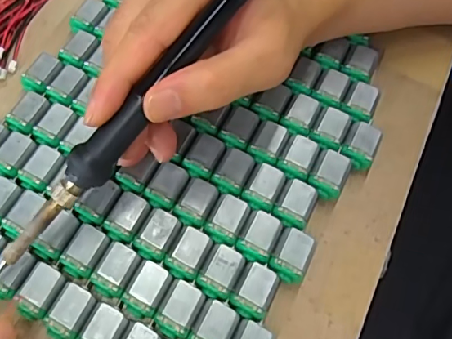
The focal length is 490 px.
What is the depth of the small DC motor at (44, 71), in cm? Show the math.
Edge pixels: (54, 56), (28, 90)
Physical span: about 2.8 cm
Apparent span = sqrt((54 - 28)^2 + (90 - 56)^2) = 43 px
Depth = focal length * physical span / apparent span = 490 * 2.8 / 43 = 31.9 cm
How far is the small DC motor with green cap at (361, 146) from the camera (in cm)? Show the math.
Edge pixels: (371, 124), (353, 168)
Physical span: about 2.9 cm
Apparent span = sqrt((371 - 353)^2 + (168 - 124)^2) = 48 px
Depth = focal length * physical span / apparent span = 490 * 2.9 / 48 = 29.6 cm
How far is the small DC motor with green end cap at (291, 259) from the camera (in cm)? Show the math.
Edge pixels: (304, 232), (282, 280)
Physical span: about 2.9 cm
Apparent span = sqrt((304 - 282)^2 + (280 - 232)^2) = 53 px
Depth = focal length * physical span / apparent span = 490 * 2.9 / 53 = 26.8 cm
